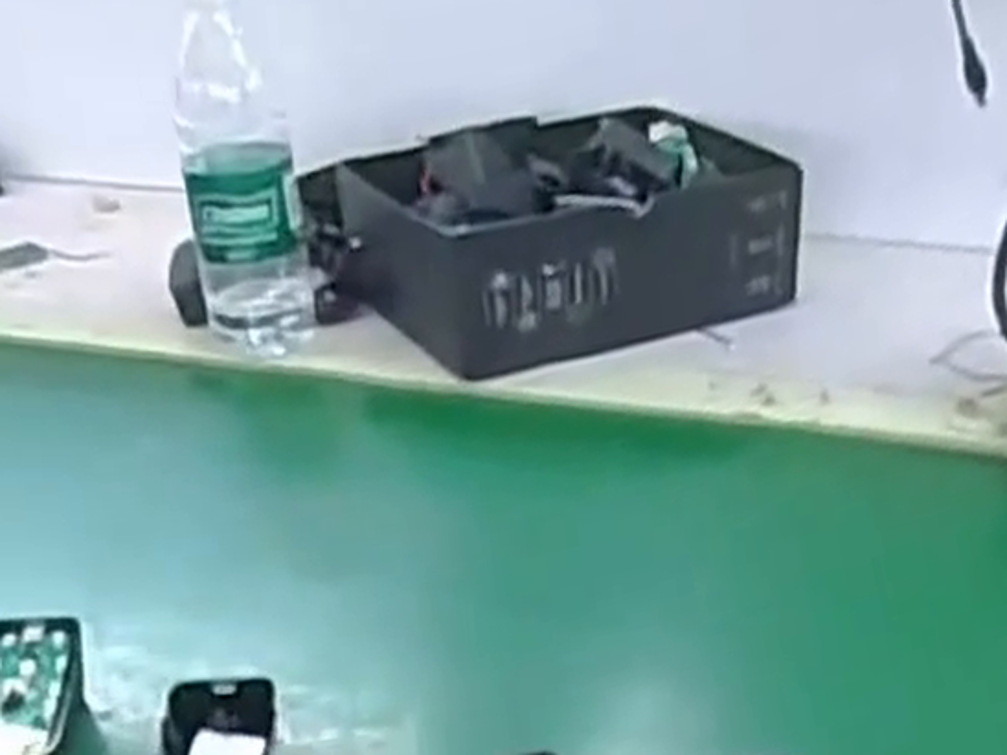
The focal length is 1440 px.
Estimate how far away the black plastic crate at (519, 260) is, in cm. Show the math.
Edges: (334, 278), (801, 168)
True size ≈ 30.8 cm
Size in the image = √((801 - 334)² + (278 - 168)²) = 480 px
Distance from the camera = focal length × true size / size in the image = 1440 × 30.8 / 480 = 92.4 cm
